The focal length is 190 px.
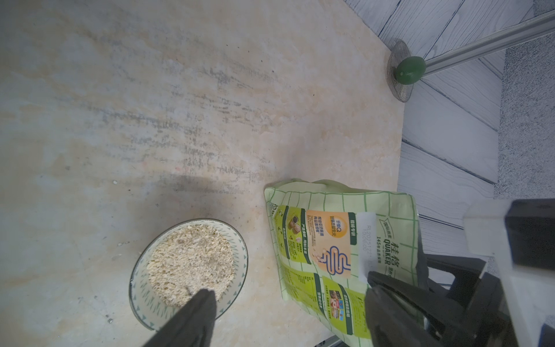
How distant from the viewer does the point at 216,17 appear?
0.26 metres

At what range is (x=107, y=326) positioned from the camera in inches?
8.29

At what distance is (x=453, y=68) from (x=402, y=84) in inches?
6.00

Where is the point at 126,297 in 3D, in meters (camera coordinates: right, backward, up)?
(-0.179, -0.219, -0.120)

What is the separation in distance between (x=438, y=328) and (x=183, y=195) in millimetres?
276

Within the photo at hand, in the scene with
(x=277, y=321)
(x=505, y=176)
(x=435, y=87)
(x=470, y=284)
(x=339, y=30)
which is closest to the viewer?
(x=470, y=284)

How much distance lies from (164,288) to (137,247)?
0.06m

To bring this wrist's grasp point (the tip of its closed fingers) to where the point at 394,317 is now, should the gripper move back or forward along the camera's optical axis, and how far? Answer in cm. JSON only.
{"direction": "back", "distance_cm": 2.4}

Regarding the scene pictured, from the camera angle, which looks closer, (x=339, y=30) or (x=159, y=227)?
(x=159, y=227)

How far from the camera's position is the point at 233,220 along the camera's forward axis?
0.957 ft

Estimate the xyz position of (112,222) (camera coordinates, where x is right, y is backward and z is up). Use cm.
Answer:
(-18.6, -20.9, -3.9)

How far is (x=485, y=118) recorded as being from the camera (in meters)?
0.52

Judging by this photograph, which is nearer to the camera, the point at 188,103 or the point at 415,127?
the point at 188,103

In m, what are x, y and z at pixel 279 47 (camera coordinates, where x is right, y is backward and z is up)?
(-0.007, -0.326, 0.214)

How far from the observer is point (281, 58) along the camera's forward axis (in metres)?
0.33

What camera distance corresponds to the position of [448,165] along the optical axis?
56.3 cm

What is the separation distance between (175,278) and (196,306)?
16.8 cm

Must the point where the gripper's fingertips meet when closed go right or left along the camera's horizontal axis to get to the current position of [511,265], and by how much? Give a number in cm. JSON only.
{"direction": "right", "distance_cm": 12.6}

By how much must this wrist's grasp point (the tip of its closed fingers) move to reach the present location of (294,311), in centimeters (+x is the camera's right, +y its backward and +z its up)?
(2.0, -27.9, -17.9)

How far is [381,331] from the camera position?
77 millimetres

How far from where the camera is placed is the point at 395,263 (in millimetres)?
181

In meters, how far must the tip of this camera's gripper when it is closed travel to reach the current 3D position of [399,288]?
0.13

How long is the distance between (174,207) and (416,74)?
2.101 feet

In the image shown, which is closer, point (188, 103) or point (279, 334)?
point (188, 103)

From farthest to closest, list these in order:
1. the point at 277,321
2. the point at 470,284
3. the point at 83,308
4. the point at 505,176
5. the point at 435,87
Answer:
1. the point at 435,87
2. the point at 505,176
3. the point at 277,321
4. the point at 83,308
5. the point at 470,284

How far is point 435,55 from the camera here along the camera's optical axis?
59.3 cm

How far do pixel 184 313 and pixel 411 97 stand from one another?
2.502 ft
